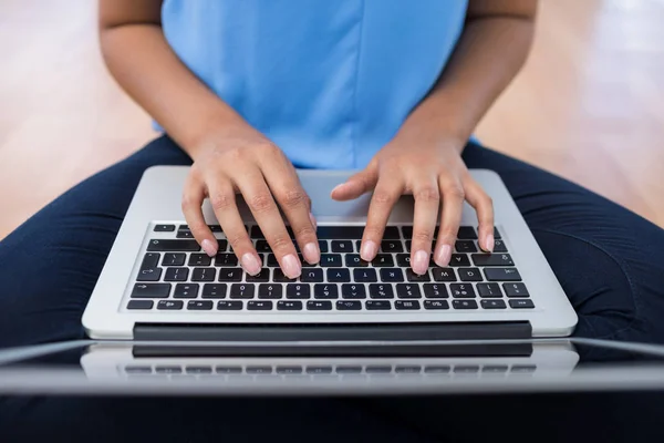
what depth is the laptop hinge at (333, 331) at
63.3 centimeters
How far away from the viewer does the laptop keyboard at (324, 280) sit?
67.9 centimeters
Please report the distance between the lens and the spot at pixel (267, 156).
74.2 centimeters
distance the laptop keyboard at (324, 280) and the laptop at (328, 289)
1.1 centimeters
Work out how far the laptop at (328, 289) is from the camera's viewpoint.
66.9 centimeters
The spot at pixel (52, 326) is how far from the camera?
65.4 centimeters
